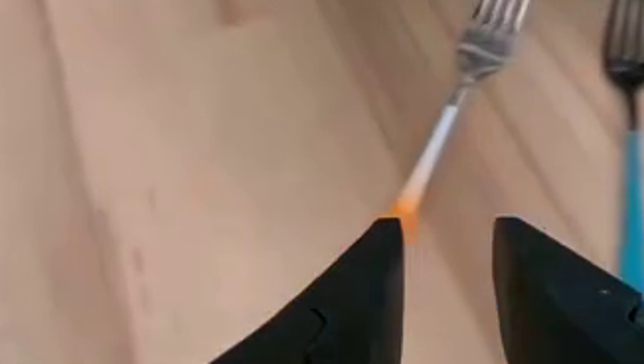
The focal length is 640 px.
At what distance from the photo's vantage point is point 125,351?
0.23 meters

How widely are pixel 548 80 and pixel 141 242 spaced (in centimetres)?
17.7

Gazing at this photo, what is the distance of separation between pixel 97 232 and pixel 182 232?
0.03 metres

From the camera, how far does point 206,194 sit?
252 millimetres

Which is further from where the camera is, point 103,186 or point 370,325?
point 103,186

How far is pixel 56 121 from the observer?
0.27 m

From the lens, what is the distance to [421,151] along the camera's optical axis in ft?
0.83

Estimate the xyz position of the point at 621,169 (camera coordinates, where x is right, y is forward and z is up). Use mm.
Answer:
(119, 243, 5)

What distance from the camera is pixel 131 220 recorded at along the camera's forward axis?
0.25 meters

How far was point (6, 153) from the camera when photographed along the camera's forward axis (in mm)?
267

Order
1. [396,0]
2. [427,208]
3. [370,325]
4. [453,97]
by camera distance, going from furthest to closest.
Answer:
[396,0], [453,97], [427,208], [370,325]

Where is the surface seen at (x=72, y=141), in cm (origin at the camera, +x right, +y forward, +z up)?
(-9.9, 26.7, 1.7)

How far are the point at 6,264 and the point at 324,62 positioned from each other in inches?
5.62

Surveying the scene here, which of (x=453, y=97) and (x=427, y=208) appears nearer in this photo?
(x=427, y=208)

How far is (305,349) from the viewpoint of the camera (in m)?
0.07

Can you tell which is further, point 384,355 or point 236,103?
point 236,103

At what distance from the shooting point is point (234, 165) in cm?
25.7

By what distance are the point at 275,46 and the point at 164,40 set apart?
49 millimetres

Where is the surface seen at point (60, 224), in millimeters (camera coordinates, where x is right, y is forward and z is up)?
(-96, 251, -15)

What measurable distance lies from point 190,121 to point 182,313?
79mm

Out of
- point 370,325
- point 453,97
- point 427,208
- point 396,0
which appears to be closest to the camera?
point 370,325

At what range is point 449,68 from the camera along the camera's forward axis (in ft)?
0.89

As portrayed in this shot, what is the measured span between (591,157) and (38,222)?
0.21 m
